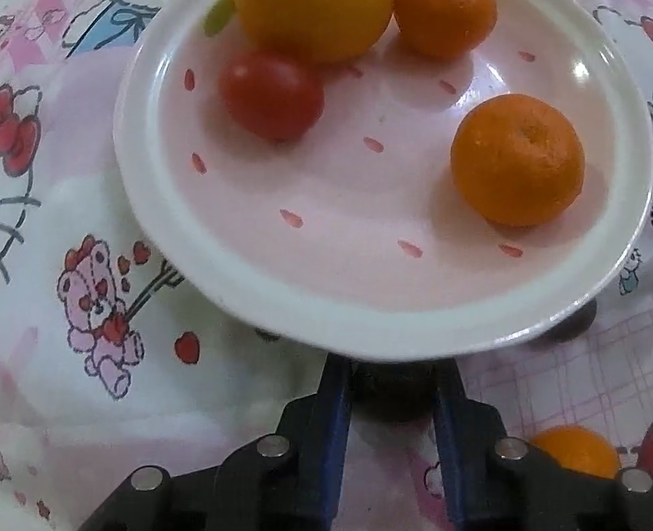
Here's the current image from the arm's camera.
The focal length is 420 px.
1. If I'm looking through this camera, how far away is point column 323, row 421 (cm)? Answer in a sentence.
The distance from the camera to point column 323, row 421 is 8.9 cm.
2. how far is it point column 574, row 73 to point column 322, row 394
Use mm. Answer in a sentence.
The distance of point column 574, row 73 from point column 322, row 394 is about 164 mm.
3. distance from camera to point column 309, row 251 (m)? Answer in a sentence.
From where the picture was taken, point column 309, row 251 is about 0.132 m away.
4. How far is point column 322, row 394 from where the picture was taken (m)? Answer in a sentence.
The z-distance from the camera to point column 322, row 394 is 0.099 m.
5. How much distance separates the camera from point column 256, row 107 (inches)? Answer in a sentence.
The estimated depth of point column 256, row 107 from the camera is 5.1 in.
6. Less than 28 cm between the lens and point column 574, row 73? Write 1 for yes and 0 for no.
1
